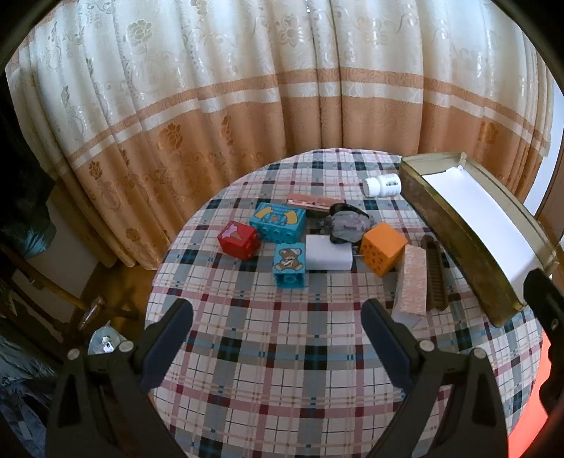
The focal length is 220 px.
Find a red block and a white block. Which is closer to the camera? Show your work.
Red block: at (237, 240), depth ≈ 24.7 cm
White block: at (328, 257), depth ≈ 22.4 cm
Comparison: 22.4 < 24.7
Closer: white block
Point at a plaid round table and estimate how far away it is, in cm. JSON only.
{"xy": [275, 370], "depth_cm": 17.0}
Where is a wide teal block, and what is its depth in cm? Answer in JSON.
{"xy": [277, 219], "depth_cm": 26.1}
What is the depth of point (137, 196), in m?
0.717
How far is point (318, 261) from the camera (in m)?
0.228
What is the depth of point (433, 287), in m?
0.184
